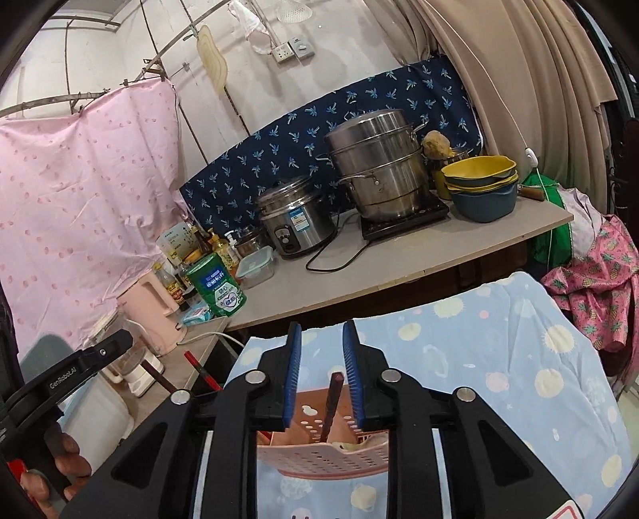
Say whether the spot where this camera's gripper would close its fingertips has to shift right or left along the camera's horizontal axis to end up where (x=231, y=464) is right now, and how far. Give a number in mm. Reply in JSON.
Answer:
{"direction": "left", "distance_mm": 23}

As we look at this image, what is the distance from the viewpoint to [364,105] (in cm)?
83.9

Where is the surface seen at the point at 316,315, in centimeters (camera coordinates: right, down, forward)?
(-1.4, 12.6, 65.0)

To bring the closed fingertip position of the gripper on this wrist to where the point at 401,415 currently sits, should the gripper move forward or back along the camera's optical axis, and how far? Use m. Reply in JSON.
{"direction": "back", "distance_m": 0.071}

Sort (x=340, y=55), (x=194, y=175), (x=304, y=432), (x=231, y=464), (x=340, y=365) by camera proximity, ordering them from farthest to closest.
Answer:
(x=194, y=175) → (x=340, y=55) → (x=340, y=365) → (x=304, y=432) → (x=231, y=464)

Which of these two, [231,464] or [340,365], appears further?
[340,365]

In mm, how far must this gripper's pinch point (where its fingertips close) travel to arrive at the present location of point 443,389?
279

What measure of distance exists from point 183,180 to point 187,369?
1052 mm

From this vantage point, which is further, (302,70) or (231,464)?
(302,70)

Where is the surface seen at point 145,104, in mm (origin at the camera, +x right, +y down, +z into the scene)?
(-871, -811, 785)

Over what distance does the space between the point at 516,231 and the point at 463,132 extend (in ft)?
1.67

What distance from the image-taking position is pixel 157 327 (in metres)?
0.62

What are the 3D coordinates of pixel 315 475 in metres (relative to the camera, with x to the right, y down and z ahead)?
(-0.007, 0.273, 0.242)

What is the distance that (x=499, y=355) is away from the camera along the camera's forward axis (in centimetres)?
29.0

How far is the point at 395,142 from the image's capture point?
0.60 m

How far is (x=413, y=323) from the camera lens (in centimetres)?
43.5

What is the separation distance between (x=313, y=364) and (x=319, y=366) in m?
0.01

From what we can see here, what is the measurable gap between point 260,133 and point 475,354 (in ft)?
3.54

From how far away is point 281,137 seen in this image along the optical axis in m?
0.94

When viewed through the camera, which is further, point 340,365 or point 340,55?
point 340,55

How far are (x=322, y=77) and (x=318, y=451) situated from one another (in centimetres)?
125.3

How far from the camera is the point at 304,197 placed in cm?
83.3

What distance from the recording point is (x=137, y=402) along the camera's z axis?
0.46 m

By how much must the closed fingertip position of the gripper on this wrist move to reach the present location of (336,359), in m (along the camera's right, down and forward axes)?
(0.026, 0.133, 0.311)

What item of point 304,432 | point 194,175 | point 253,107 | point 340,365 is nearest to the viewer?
point 304,432

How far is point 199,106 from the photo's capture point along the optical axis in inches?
38.46

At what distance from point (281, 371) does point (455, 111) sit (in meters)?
1.05
